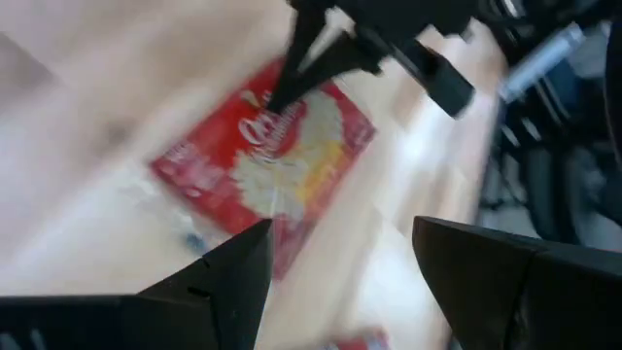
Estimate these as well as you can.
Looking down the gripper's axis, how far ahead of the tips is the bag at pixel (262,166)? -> approx. 114 mm
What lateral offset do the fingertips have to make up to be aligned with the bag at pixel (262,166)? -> 46 mm to the left
